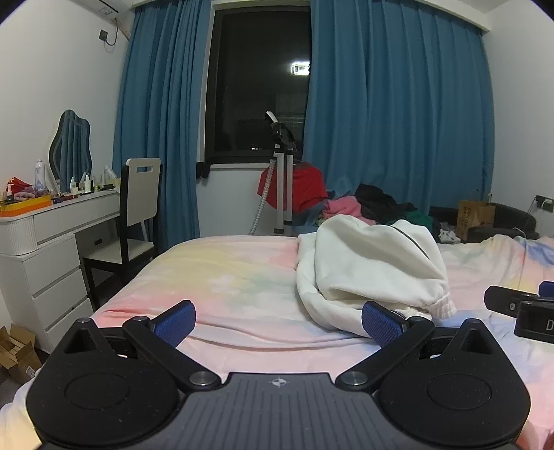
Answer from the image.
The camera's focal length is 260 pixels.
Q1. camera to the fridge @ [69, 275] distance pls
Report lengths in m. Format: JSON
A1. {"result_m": null}

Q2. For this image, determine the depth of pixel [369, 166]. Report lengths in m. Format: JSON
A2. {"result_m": 1.77}

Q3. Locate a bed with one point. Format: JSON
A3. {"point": [225, 277]}

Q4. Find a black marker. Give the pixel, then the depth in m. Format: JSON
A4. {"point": null, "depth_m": null}

